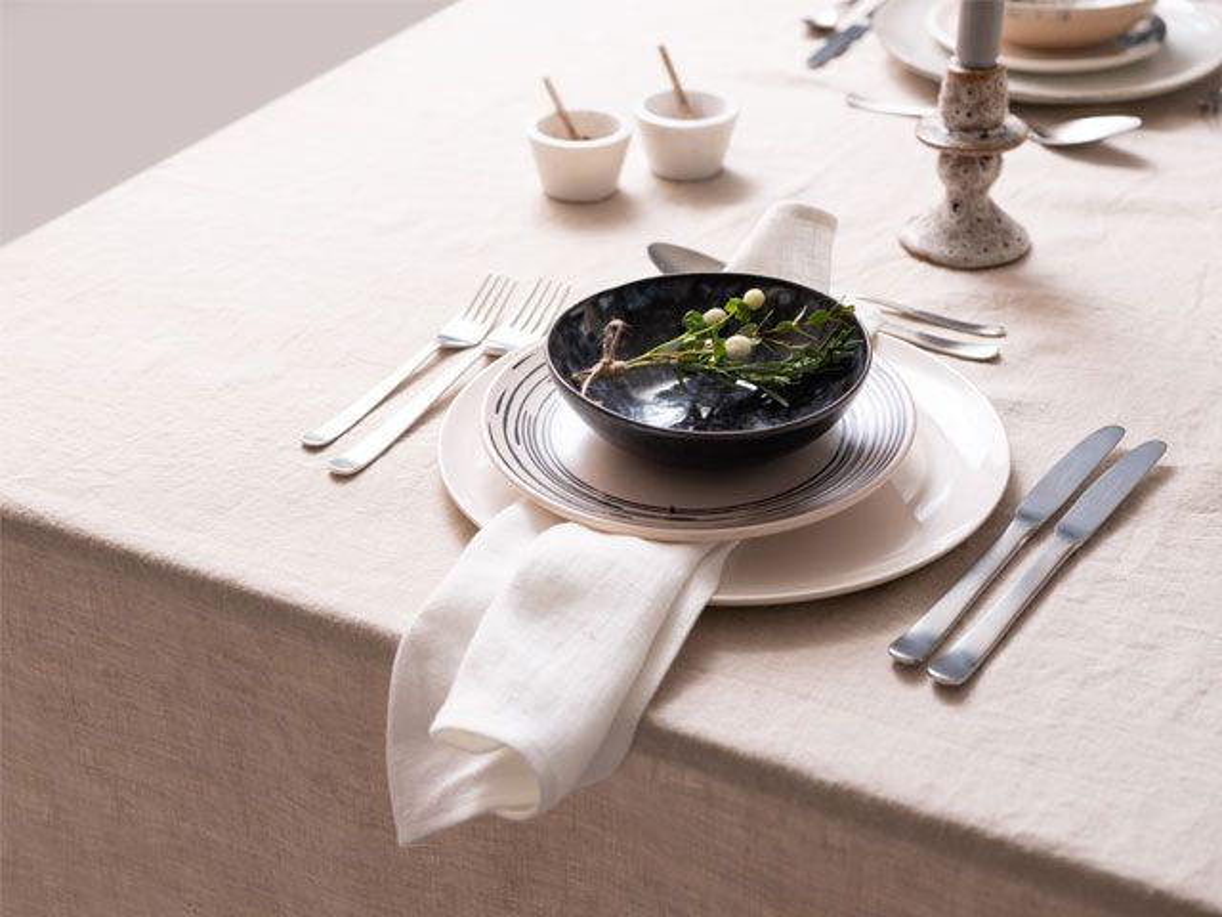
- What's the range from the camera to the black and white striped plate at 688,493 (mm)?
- I'd estimate 1174 millimeters.
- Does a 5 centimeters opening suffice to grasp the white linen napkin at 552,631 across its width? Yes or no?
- no
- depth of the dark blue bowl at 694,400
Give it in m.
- It's 1.219 meters away.
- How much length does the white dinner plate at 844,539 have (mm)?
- Probably 258 millimeters.
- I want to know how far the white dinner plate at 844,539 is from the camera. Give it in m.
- 1.160 meters.
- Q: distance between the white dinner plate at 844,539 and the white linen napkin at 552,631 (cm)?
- Around 16.2 centimeters.
